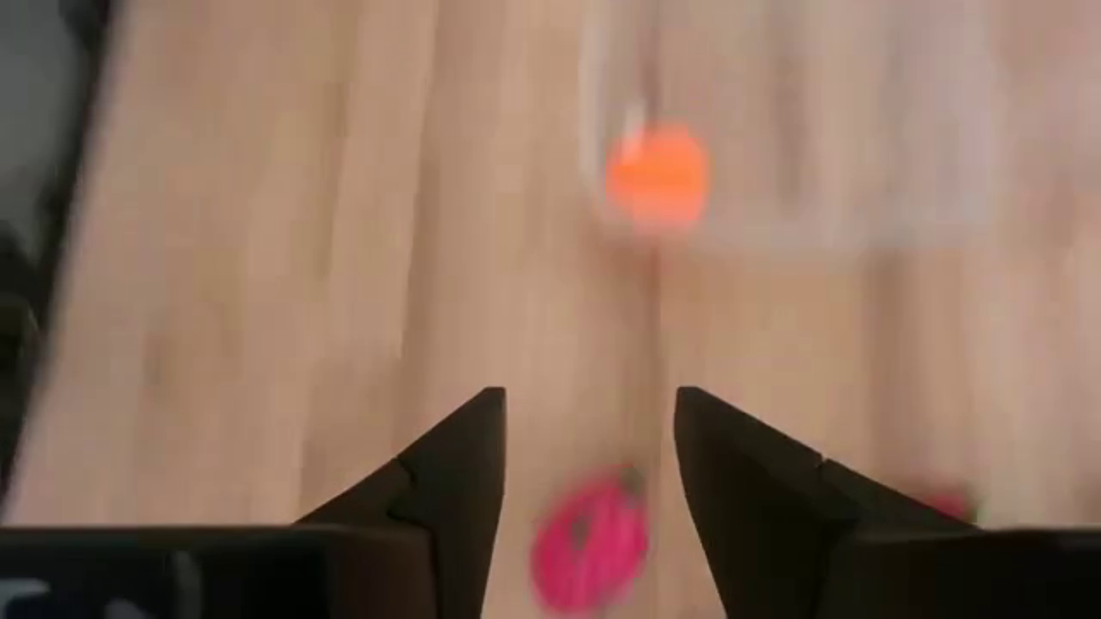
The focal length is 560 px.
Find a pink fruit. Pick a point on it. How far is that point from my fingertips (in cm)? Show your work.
Where the fingertips would meet: at (603, 409), depth ≈ 10.9 cm
Pink fruit: at (590, 542), depth ≈ 23.9 cm
Forward = object depth - fingertip depth = 23.9 - 10.9 = 13.0 cm
Right of the fingertips ≈ 0.7 cm
Down from the fingertips ≈ 7.9 cm
Total distance = sqrt(forward^2 + right^2 + down^2) = sqrt(13.0^2 + 0.7^2 + 7.9^2) = 15.2 cm
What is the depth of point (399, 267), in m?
0.313
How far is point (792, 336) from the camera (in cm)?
30.5
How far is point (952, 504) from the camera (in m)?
0.283
